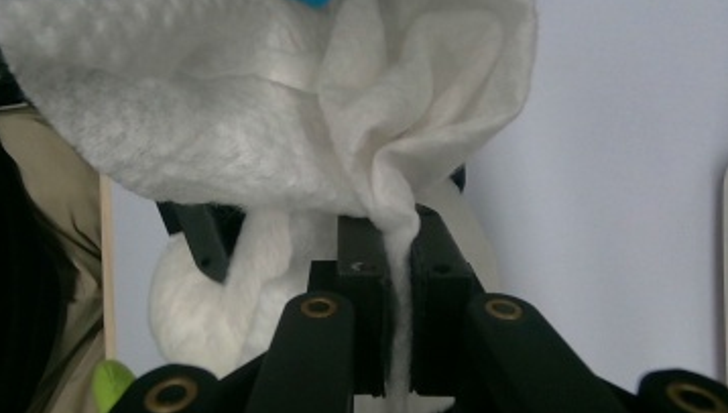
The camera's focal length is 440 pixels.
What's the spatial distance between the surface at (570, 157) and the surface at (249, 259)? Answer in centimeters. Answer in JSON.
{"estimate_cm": 22.3}
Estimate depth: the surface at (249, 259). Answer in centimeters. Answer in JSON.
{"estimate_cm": 12.1}
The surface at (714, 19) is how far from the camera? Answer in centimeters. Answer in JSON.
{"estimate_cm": 30.2}
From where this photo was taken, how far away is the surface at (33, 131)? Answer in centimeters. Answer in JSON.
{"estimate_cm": 33.4}
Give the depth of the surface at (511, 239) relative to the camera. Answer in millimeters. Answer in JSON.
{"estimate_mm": 261}
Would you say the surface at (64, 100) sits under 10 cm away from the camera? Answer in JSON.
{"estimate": true}
